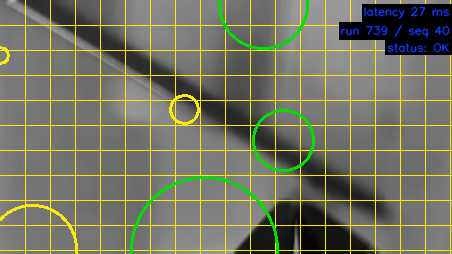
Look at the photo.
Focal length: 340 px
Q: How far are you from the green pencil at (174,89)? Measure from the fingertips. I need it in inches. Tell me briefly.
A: About 2.2 inches.
